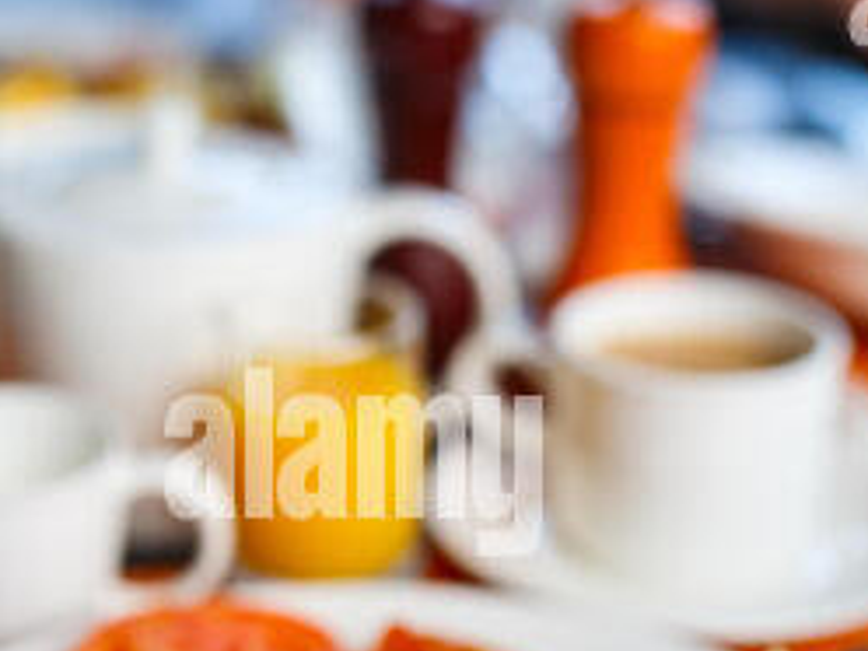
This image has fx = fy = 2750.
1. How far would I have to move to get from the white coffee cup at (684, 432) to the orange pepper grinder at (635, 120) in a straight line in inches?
Best guess: 7.3 inches.
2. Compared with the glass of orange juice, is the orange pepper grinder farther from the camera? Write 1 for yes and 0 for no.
1
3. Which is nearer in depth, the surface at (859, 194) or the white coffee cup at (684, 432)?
The closer one is the white coffee cup at (684, 432).
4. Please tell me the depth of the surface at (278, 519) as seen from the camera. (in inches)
Its depth is about 32.0 inches.
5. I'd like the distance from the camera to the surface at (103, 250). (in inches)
Estimated at 32.1 inches.
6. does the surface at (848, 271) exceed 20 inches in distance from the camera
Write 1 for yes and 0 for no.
1
